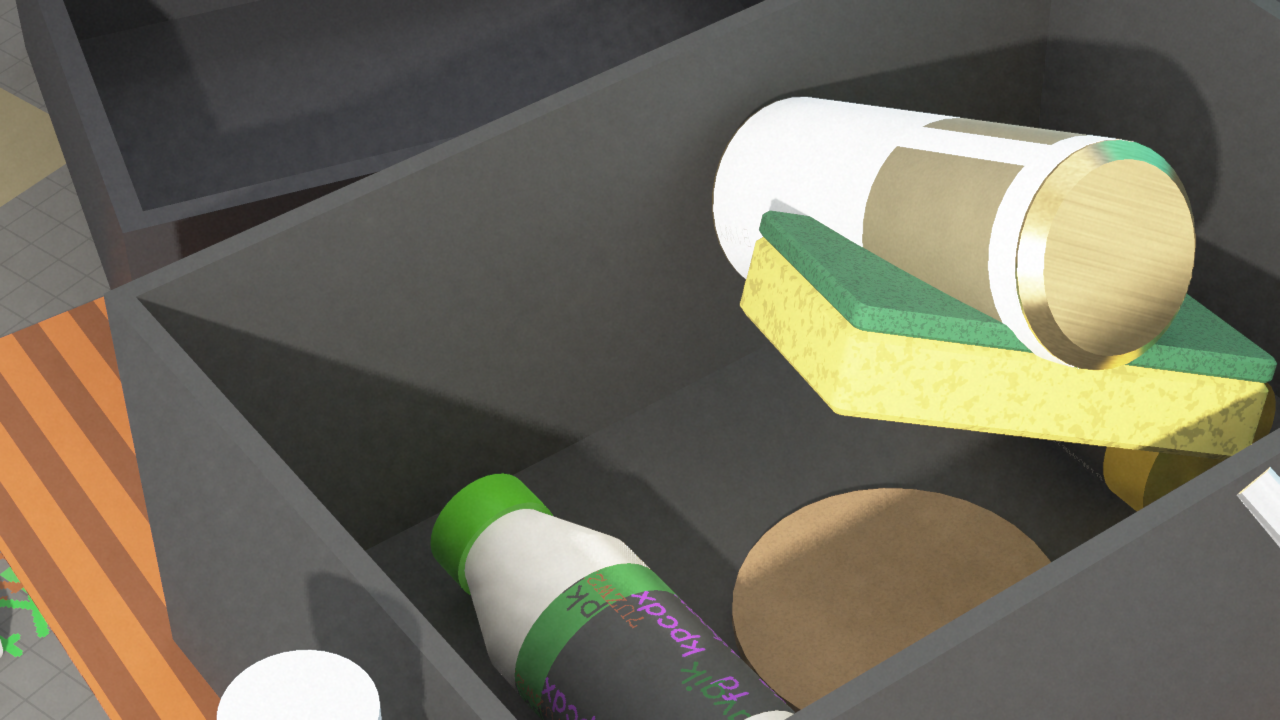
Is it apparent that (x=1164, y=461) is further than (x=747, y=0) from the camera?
No

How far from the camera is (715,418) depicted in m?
0.756

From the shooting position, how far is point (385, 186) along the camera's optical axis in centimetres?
65.0

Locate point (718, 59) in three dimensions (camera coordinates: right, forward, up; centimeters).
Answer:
(2.0, 69.7, 7.8)

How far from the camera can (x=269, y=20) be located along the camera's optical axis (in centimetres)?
90.3

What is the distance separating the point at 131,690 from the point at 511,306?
13.9 cm

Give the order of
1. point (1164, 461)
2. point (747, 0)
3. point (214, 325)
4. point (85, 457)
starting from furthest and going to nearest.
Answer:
1. point (747, 0)
2. point (85, 457)
3. point (1164, 461)
4. point (214, 325)

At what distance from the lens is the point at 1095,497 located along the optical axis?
73.1 cm

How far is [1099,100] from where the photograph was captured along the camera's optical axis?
0.770 m

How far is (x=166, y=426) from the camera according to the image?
24.56 inches

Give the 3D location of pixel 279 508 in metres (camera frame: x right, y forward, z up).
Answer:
(-0.078, 0.578, -0.032)

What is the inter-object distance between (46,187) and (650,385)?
0.717ft

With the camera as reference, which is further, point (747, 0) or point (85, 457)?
point (747, 0)

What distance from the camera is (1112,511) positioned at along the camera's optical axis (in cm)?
72.7

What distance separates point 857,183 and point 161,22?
33.7 centimetres

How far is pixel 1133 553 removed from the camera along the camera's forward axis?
0.561 meters

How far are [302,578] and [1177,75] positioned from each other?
0.296 meters
